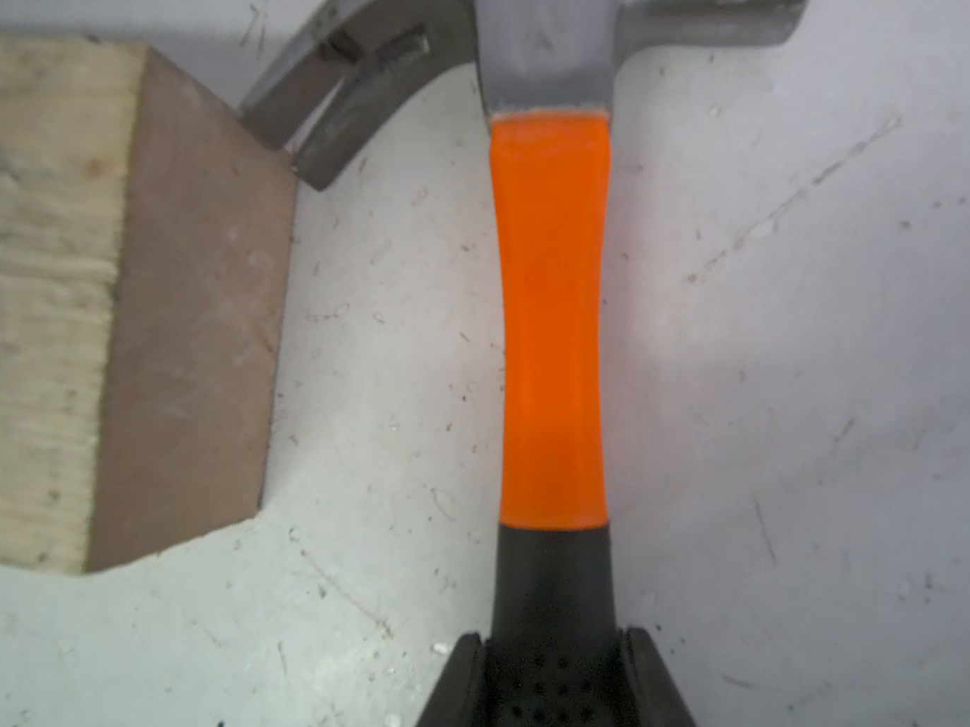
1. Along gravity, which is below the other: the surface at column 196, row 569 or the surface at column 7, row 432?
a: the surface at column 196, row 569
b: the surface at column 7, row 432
a
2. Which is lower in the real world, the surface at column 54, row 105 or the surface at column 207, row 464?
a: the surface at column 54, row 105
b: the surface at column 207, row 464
b
